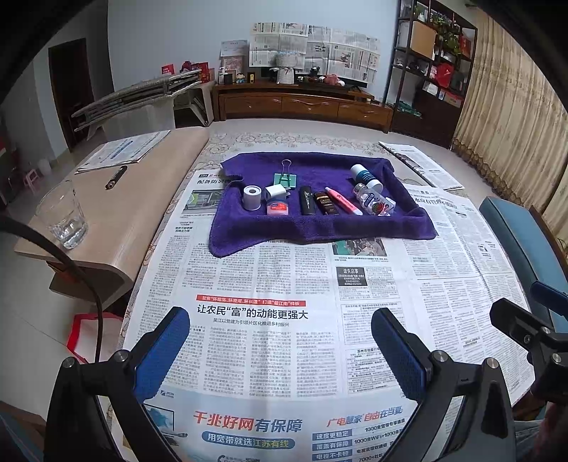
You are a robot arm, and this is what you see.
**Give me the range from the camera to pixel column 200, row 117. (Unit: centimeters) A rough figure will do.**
172cm from the camera.

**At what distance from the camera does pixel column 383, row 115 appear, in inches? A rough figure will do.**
Roughly 70in from the viewpoint.

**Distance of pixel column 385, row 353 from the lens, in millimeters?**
I'd estimate 88mm.

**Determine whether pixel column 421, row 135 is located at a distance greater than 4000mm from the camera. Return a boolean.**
false

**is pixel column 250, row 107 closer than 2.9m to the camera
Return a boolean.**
true

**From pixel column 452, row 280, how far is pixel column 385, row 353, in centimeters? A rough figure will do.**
My estimate is 31cm.

